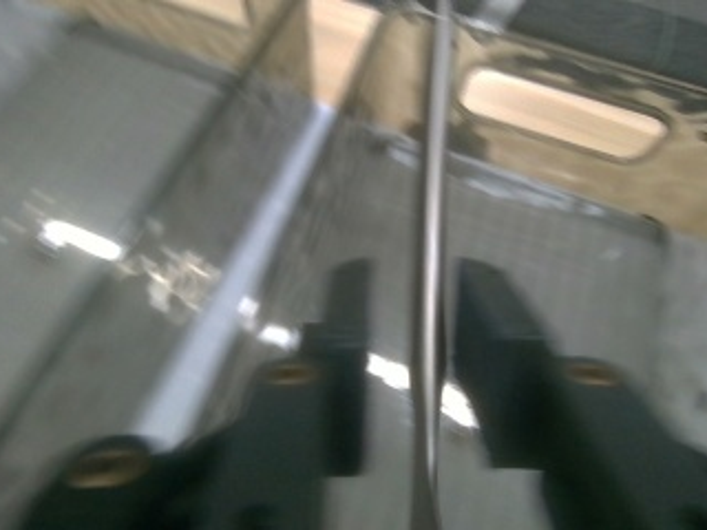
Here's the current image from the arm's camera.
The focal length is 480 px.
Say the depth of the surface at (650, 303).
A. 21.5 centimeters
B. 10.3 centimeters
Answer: A
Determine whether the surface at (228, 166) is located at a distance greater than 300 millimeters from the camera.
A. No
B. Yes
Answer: A
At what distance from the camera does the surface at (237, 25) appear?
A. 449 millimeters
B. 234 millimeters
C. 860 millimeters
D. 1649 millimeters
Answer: B
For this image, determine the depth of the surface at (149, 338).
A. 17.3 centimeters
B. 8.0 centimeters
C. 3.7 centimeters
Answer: A
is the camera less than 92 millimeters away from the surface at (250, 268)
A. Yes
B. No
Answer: B
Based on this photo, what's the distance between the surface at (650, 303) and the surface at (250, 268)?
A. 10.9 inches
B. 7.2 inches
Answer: B
